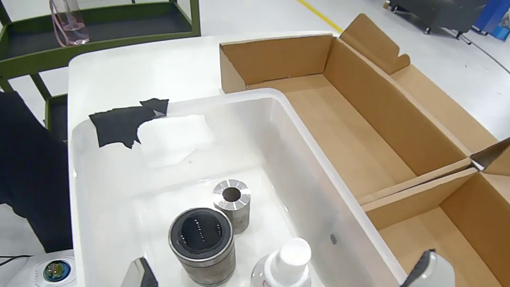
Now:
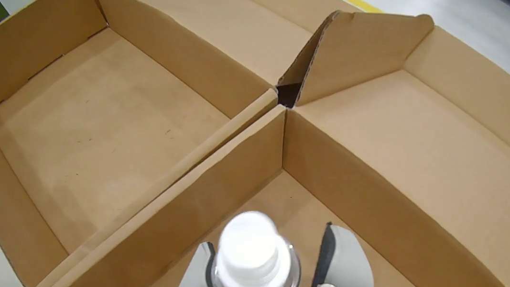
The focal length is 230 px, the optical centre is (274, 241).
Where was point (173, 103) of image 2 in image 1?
[369, 140]
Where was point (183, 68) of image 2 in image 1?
[386, 123]
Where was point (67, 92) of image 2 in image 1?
[294, 103]
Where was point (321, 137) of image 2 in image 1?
[493, 194]
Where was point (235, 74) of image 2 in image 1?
[439, 141]
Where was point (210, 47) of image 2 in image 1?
[428, 121]
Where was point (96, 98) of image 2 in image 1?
[316, 116]
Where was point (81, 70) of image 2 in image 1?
[303, 93]
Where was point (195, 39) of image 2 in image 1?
[418, 113]
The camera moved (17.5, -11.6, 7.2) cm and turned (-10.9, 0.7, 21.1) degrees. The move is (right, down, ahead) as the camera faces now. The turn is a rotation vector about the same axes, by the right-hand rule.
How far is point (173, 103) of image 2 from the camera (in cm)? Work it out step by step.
Same point in image 1: (369, 140)
Lens distortion: small
Without the rotation = (369, 140) rotated by (10.9, -0.7, -21.1) degrees = (321, 52)
Shift in x = 321 − 173 = 148 px
Pixels from centre = 321 − 274 = 47 px
Depth = (focal length × move right − pixels from centre × move ahead) ÷ shift = (230 × 17.5 − 47 × 7.2) ÷ 148 = (4025 − 338.4) ÷ 148 = 3686.6 ÷ 148 = 24.9 cm
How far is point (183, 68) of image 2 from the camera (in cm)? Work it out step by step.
Same point in image 1: (386, 123)
Lens distortion: too large to triangulate
Depth ≈ 23.0 cm
